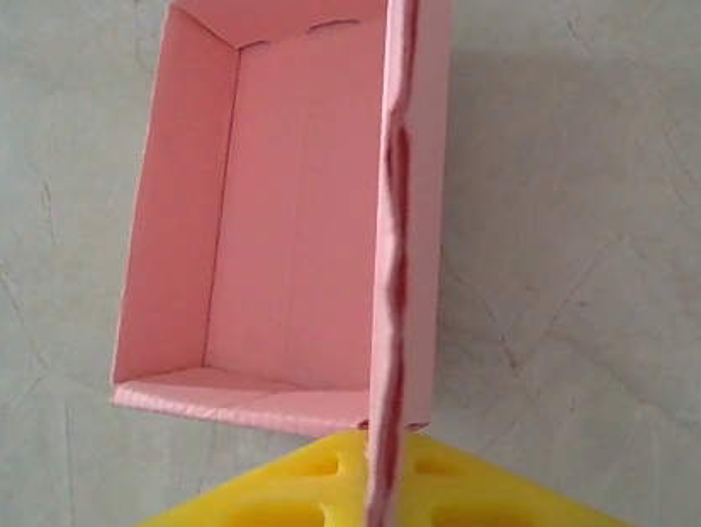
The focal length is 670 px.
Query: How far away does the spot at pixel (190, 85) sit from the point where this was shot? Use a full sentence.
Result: Measured from the camera, the spot at pixel (190, 85) is 9.8 inches away.
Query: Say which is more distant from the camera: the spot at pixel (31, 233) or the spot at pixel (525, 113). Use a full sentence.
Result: In terms of distance to the camera, between the spot at pixel (31, 233) and the spot at pixel (525, 113) the larger belongs to the spot at pixel (31, 233).
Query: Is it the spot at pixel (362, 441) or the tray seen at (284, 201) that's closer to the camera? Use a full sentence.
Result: From the camera's viewpoint, the closer of the spot at pixel (362, 441) and the tray seen at (284, 201) is the spot at pixel (362, 441).
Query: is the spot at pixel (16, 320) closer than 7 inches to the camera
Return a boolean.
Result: False
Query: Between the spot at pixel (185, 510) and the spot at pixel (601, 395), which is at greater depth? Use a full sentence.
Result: Measured from the camera, the farther of the spot at pixel (185, 510) and the spot at pixel (601, 395) is the spot at pixel (601, 395).
